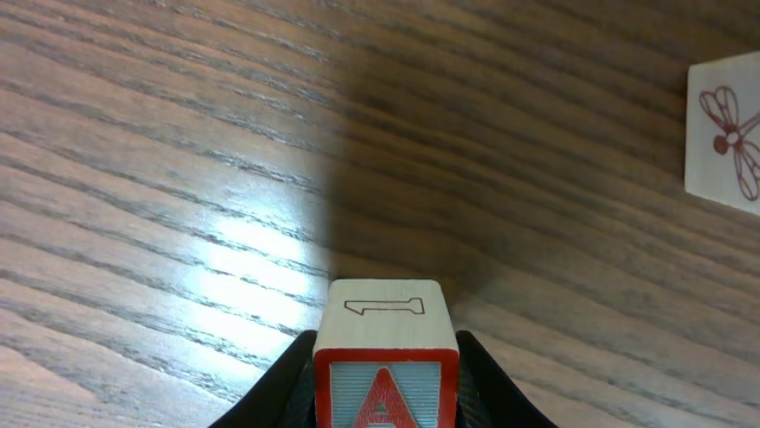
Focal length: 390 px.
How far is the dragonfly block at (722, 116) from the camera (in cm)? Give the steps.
True size ≈ 3.1 cm
Edge pixels: (722, 58), (722, 203)
Size in the image = 203 − 58 = 145 px
Distance from the camera = focal length × true size / size in the image = 390 × 3.1 / 145 = 8.3 cm
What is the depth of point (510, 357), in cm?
11.4
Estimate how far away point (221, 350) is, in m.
0.112
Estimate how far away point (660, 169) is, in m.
0.098
